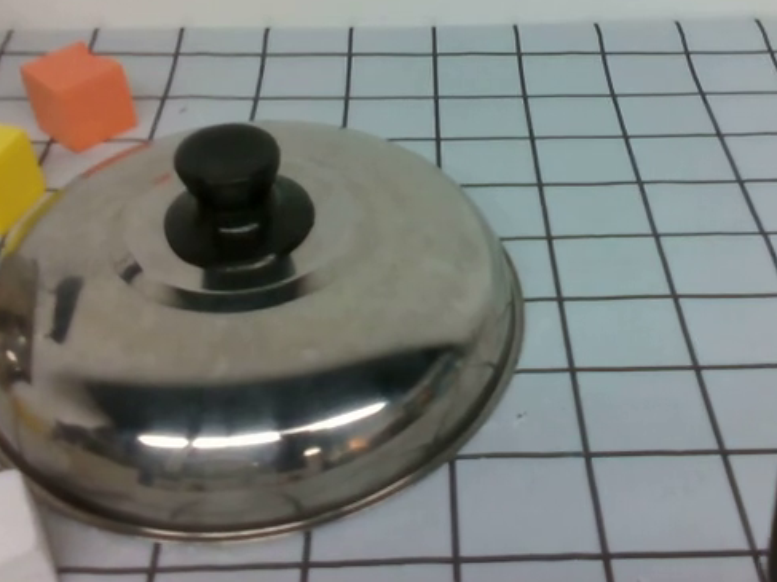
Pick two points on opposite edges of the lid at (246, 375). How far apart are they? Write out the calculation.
Real span: about 14.8 cm
Edge pixels: (246, 125), (246, 536)
Apparent span = 536 - 125 = 411 px
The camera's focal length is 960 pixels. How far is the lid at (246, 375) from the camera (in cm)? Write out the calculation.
Distance from the camera = focal length * real span / apparent span = 960 * 14.8 / 411 = 34.6 cm
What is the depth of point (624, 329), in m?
0.409
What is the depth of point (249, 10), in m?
0.572
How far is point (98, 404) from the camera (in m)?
0.314
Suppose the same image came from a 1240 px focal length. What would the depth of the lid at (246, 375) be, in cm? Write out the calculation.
Distance from the camera = focal length * real span / apparent span = 1240 * 14.8 / 411 = 44.7 cm
